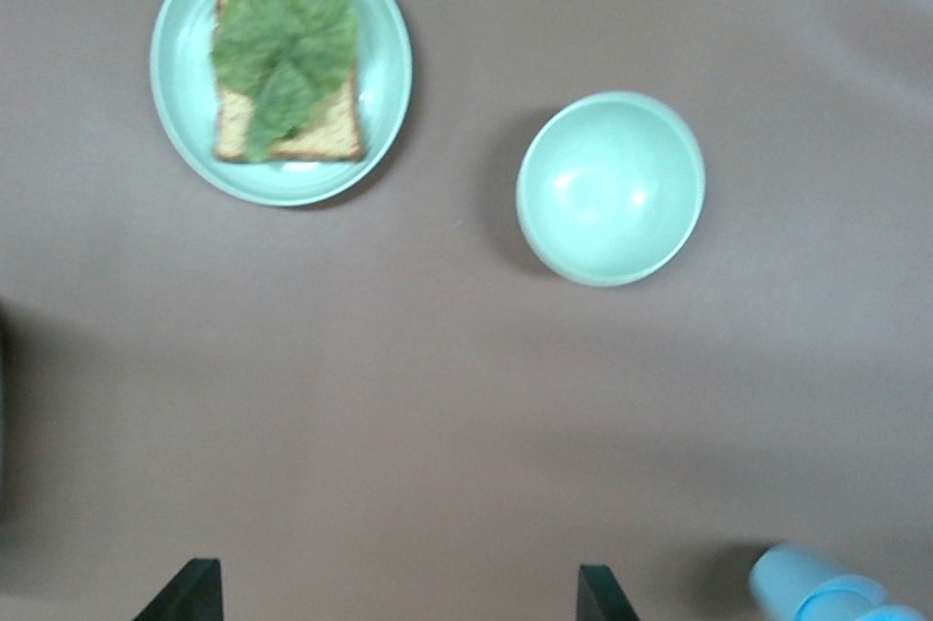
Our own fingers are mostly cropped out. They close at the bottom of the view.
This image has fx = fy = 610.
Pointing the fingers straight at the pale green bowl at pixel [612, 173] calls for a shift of 0.150 meters to the right and 0.190 meters up.
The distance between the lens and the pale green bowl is 0.485 meters.
